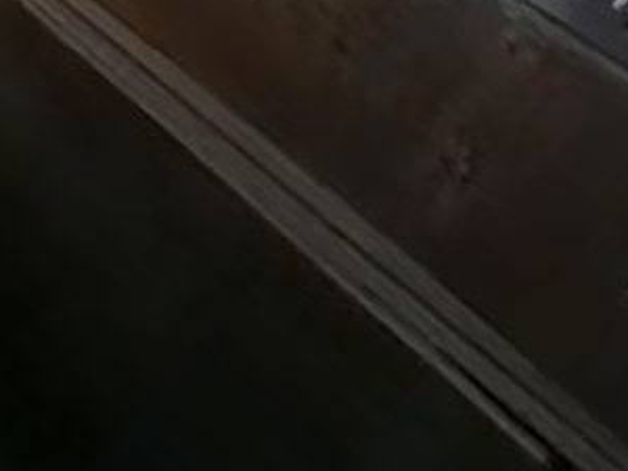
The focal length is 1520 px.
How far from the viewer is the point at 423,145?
0.49m

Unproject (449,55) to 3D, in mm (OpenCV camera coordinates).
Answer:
(40, -54, 452)

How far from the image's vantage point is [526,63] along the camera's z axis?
422 mm

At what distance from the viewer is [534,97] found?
16.97 inches

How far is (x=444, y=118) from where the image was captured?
1.540ft

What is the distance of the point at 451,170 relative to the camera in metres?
0.48

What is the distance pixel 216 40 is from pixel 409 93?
0.424ft

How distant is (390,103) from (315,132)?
0.06 meters

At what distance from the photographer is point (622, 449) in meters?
0.48

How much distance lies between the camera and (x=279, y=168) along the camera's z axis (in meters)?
0.59

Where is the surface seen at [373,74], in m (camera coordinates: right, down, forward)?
(0.019, -0.052, 0.491)

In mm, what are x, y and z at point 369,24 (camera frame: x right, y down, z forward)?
(18, -67, 480)

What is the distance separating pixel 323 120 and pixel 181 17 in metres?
0.09

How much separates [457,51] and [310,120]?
0.361 feet

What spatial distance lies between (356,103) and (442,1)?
79 mm

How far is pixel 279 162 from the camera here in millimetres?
585

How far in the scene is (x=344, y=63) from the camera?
0.50 metres
